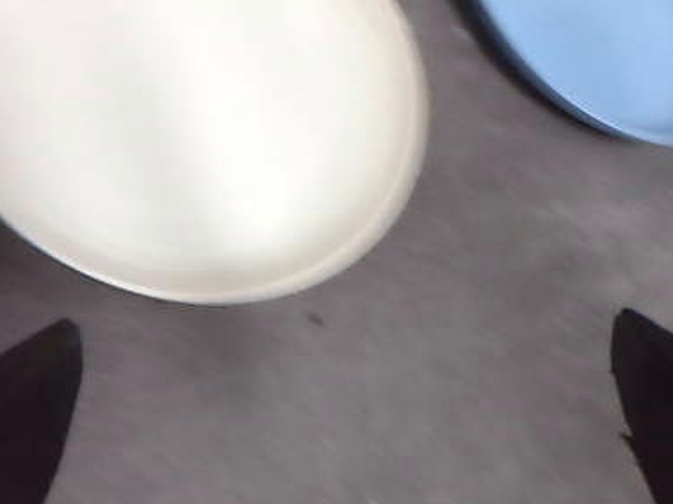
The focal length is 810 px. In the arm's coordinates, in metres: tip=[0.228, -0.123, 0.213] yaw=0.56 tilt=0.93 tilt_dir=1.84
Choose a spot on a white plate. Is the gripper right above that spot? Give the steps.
White plate: pixel (168, 72)
Going straight down, the gripper lands at: (156, 490)
Gap right in the image ≈ -0.015 m
Gap up in the image ≈ 0.163 m
Image right, in the arm's axes = (cos(yaw), sin(yaw)) = (cos(0.56), sin(0.56)) = (0.847, 0.531)
Image up, in the arm's axes = (-sin(yaw), cos(yaw)) = (-0.531, 0.847)
Move = gap right × image right + gap up × image up = -0.015 × (0.847, 0.531) + 0.163 × (-0.531, 0.847) = (-0.099, 0.130) m
Goal = tip + move = (0.228, -0.123) + (-0.099, 0.130) = (0.129, 0.007) m
Distance to move = √((-0.099)² + 0.130²) = 0.163 m
Lined up (within 0.02 m)? 0.163 ≥ 0.02, so no
